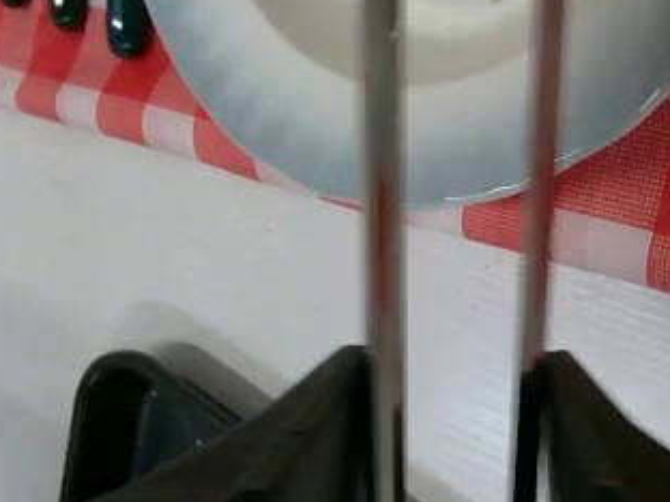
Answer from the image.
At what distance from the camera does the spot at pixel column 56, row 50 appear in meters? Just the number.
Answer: 0.370
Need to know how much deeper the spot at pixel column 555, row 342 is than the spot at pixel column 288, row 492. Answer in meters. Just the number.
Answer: 0.149
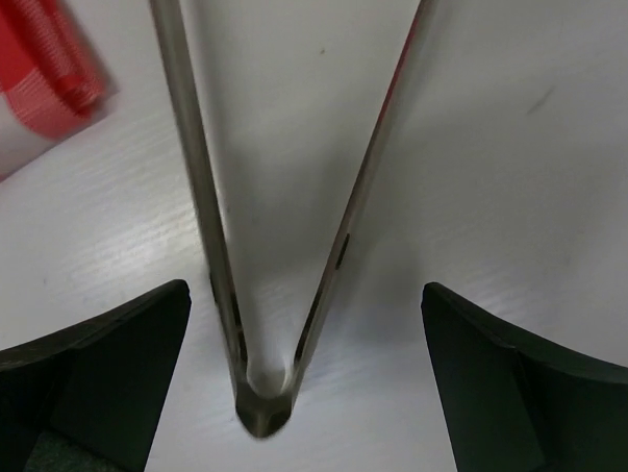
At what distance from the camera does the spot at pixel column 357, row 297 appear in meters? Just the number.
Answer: 0.159
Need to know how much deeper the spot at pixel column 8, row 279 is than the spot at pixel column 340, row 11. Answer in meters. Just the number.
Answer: 0.030
